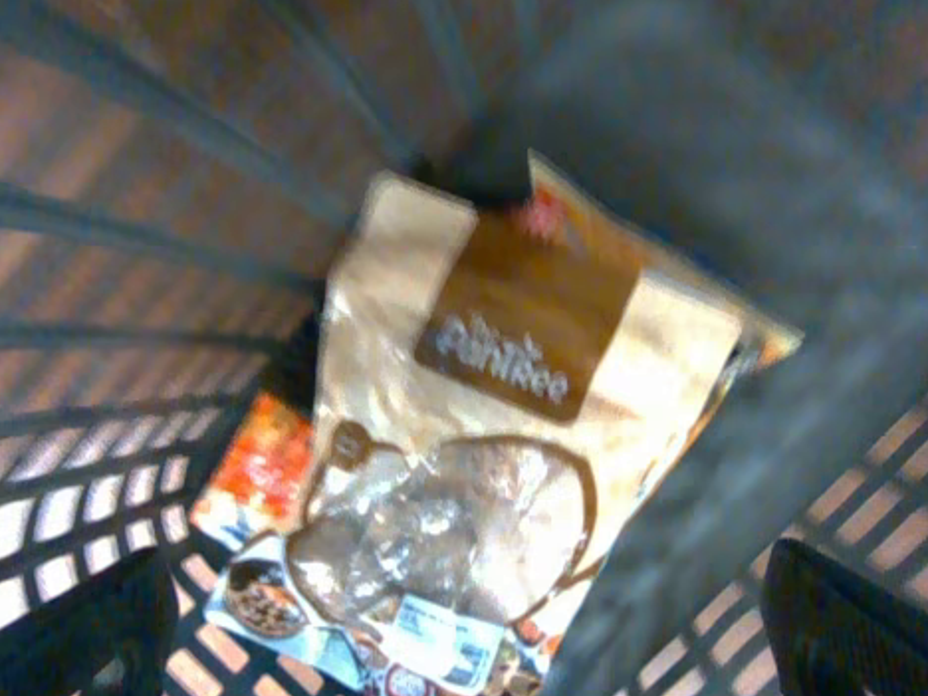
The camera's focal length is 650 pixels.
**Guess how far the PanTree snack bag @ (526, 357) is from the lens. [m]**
0.251 m

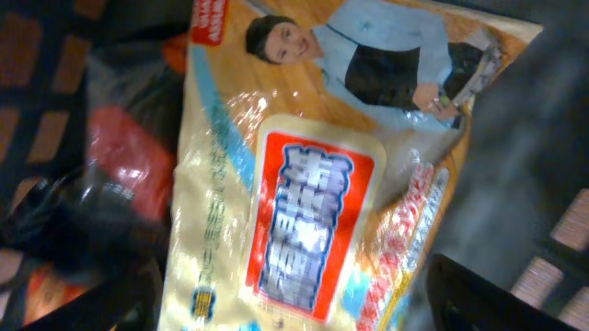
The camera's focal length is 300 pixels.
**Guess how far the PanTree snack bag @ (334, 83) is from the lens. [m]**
0.103 m

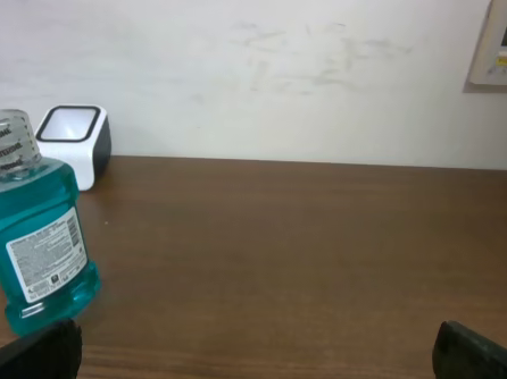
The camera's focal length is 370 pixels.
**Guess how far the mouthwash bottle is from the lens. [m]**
0.246 m

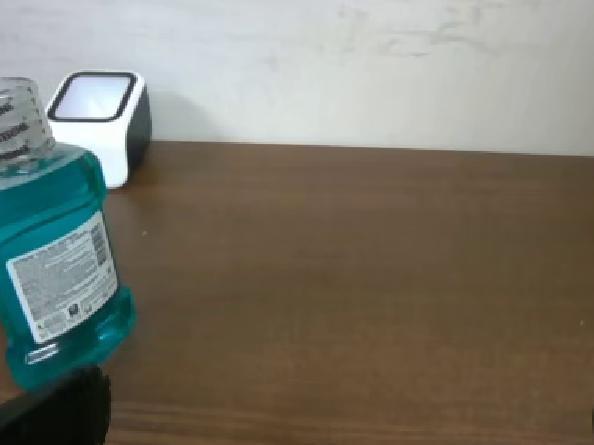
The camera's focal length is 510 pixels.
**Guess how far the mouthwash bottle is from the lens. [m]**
0.246 m

